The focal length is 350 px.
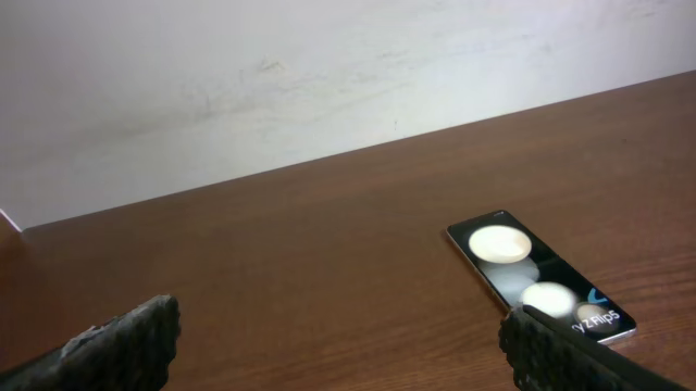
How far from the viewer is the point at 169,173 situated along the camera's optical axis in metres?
0.623

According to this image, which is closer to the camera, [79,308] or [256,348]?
[256,348]

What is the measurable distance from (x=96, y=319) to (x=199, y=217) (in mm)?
192

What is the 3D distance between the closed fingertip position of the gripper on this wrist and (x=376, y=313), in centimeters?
23.2

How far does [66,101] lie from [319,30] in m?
0.413

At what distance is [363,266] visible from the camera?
37.2 centimetres

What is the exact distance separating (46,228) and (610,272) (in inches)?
32.98

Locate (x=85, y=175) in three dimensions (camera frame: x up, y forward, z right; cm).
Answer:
(3.6, 61.1, -46.0)

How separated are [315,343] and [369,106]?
0.415m

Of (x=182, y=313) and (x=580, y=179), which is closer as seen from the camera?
(x=182, y=313)

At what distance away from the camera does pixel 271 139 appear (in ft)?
2.011

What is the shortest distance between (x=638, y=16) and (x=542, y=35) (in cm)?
16.5

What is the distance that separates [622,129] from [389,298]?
0.436 meters

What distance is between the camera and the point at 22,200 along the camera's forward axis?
62.2cm

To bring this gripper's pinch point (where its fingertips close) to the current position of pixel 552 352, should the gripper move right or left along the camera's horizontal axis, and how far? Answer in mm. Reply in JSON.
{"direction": "right", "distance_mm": 47}

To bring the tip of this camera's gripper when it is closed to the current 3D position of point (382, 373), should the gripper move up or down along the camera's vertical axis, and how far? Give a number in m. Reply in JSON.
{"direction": "down", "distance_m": 0.100}

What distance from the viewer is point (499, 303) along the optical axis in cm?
29.5

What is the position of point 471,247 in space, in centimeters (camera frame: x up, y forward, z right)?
(-5.1, 35.0, 12.2)

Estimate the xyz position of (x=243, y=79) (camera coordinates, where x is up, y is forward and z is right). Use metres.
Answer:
(0.185, 0.561, -0.168)

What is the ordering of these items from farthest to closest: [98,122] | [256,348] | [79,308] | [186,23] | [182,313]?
[98,122]
[186,23]
[79,308]
[182,313]
[256,348]

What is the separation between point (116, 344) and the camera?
7.1cm

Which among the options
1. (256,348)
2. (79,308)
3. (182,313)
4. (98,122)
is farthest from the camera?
(98,122)

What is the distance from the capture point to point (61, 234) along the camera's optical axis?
60.0 centimetres

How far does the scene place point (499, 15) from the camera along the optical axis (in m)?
0.553

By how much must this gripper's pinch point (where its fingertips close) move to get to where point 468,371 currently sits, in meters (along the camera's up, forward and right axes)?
(-0.093, 0.156, 0.087)

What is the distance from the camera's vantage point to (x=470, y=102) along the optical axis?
0.617m

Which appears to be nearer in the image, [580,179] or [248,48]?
[580,179]
